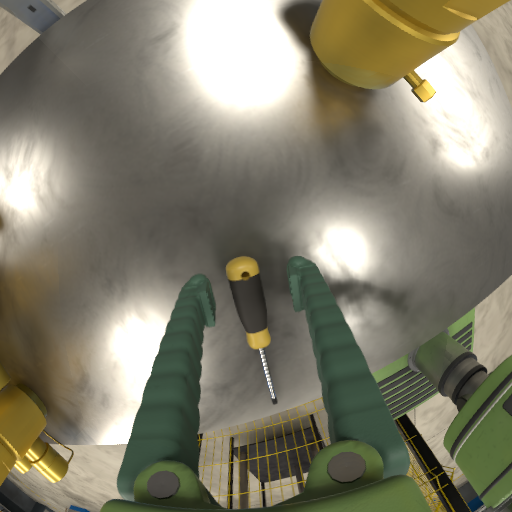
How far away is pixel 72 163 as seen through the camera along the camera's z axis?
23.3 cm

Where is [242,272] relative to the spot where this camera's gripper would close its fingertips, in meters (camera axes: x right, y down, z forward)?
(-0.009, -0.012, 0.030)

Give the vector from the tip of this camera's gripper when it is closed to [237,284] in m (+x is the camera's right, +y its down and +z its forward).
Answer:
(-0.013, -0.002, 0.008)

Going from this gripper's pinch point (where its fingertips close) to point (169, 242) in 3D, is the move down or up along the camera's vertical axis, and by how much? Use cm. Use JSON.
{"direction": "up", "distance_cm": 4.4}

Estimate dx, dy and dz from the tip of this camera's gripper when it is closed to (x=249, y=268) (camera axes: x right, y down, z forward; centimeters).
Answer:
(-0.1, -1.7, 0.6)

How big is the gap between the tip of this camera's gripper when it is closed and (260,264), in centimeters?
4.3

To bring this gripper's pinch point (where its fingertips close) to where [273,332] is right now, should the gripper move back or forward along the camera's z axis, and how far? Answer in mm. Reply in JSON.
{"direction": "forward", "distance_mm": 55}

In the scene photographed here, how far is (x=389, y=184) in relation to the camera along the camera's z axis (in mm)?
255

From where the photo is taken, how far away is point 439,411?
152.0 centimetres

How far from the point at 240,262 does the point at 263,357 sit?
122 mm

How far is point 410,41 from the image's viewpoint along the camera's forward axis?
0.11 meters

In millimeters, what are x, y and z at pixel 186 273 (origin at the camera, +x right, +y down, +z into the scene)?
(-76, 19, 267)

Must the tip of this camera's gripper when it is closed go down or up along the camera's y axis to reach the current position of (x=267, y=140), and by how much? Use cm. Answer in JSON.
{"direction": "up", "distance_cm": 14.8}

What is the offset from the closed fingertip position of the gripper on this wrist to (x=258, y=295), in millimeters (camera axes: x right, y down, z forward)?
(7, 10, 15)

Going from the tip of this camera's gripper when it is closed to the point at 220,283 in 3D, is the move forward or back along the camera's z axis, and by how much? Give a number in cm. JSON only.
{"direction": "forward", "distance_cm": 3.9}

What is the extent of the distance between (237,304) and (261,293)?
2.7 cm

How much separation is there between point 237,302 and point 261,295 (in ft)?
0.08

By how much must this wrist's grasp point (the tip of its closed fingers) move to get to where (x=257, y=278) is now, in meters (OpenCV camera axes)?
(0.006, -0.007, 0.012)

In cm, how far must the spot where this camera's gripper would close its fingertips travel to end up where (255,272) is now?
1.7

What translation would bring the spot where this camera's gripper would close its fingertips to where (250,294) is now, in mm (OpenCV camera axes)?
(0, 8, 12)
